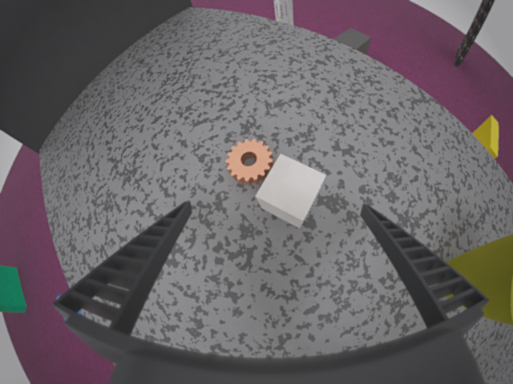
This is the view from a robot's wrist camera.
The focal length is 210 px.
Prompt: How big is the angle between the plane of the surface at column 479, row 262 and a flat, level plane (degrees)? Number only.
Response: 83

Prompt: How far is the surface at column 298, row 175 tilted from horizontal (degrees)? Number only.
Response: 0

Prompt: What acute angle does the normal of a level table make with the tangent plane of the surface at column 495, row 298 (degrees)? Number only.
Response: 3

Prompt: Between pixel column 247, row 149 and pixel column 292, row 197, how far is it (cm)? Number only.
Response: 8.0

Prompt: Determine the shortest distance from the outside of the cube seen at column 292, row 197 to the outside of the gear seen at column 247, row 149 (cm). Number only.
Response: 1.0

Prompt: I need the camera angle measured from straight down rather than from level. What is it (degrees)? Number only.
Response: 20

